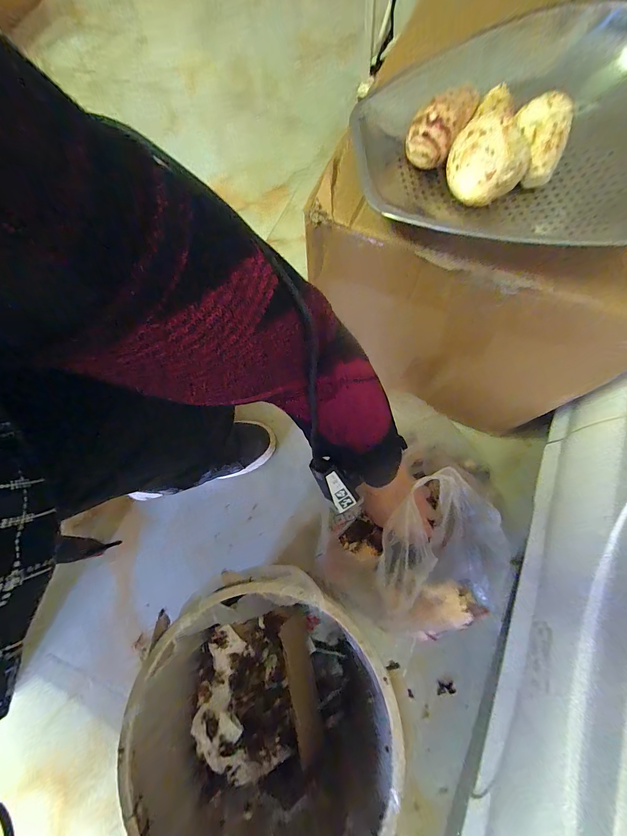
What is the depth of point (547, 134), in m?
0.289
